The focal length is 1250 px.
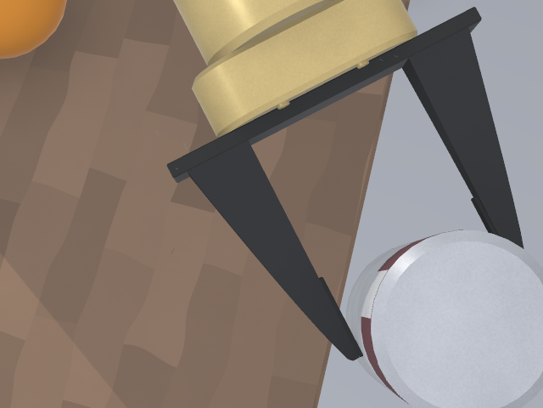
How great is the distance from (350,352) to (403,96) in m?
1.026

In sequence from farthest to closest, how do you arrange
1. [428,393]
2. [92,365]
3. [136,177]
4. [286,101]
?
[136,177] → [92,365] → [286,101] → [428,393]

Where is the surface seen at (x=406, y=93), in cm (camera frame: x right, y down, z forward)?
(16.1, -13.0, 148.1)

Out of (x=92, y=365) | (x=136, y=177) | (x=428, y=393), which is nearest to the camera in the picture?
(x=428, y=393)

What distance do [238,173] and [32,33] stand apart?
6.94 inches

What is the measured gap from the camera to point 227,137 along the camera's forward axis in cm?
47.5

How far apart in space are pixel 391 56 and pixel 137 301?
18.5cm

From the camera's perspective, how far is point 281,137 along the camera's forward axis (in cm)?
62.3

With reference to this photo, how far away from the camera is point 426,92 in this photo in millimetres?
480

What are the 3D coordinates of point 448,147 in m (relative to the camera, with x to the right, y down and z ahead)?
(0.070, -0.022, 0.491)

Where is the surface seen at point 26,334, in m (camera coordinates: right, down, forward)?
(-0.114, 0.060, 0.579)

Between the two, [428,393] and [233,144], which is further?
[233,144]

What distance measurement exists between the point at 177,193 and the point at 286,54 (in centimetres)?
15.9

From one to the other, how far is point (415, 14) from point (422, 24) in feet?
0.053

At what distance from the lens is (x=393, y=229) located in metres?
1.411

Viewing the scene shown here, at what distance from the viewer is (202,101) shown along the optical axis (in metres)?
0.481

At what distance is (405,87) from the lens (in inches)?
58.44

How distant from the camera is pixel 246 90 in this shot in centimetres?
46.7

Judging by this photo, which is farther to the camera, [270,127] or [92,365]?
[92,365]

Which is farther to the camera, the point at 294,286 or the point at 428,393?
the point at 294,286

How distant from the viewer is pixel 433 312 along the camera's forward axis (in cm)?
42.2

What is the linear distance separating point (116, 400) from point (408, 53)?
8.32 inches

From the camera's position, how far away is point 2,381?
1.869ft
